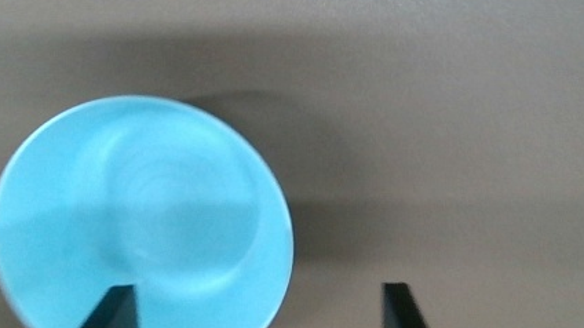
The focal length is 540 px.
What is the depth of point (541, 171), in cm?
24.6
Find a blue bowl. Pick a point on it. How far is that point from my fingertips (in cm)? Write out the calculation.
Where the fingertips would meet: at (260, 307), depth ≈ 16.4 cm
Blue bowl: at (137, 190), depth ≈ 25.3 cm
Ahead = object depth − fingertip depth = 25.3 − 16.4 = 8.9 cm
Right of the fingertips ≈ -6.5 cm
Down from the fingertips ≈ -2.3 cm
Straight-line distance = √(ahead² + right² + down²) = √(8.9² + (-6.5)² + (-2.3)²) = 11.3 cm
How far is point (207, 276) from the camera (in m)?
0.26
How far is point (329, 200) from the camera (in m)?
0.25
